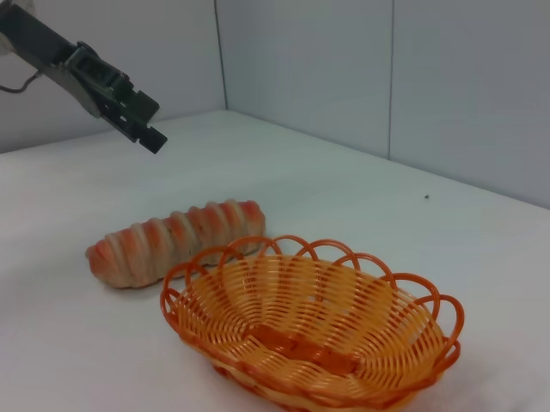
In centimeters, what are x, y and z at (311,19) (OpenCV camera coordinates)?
(4.2, -25.5, 71.1)

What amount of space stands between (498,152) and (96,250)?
1.265ft

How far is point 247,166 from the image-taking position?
0.660 metres

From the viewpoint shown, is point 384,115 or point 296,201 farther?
point 384,115

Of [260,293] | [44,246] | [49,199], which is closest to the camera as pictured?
[260,293]

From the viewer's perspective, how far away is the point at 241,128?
0.844m

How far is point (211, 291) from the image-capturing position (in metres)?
0.357

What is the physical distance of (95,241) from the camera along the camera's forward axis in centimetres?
48.9

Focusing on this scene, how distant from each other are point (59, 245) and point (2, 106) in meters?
0.403

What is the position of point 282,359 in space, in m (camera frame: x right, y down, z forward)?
(0.001, 0.092, 0.315)

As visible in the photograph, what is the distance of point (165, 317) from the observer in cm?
29.7

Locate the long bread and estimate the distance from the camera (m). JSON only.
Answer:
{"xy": [174, 242], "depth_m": 0.403}

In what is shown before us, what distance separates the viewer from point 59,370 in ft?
1.064

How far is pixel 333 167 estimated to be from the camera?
2.083 feet

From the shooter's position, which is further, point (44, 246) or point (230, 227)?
point (44, 246)

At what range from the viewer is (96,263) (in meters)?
0.397

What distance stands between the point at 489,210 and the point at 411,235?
0.093 m

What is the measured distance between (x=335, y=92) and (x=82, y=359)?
494 millimetres
